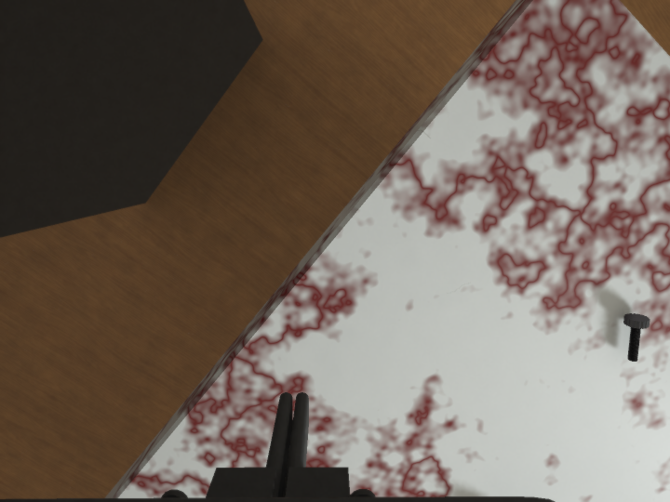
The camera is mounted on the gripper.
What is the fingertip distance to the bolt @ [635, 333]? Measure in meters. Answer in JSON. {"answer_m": 0.165}
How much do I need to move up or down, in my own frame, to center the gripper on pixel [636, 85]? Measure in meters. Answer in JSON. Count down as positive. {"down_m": -0.111}
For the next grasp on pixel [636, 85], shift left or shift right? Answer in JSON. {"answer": "right"}
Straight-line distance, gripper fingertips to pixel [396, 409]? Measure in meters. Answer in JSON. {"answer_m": 0.086}
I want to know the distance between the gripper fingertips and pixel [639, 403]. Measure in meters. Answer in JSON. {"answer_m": 0.186}
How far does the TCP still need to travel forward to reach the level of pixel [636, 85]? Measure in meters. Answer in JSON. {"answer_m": 0.060}
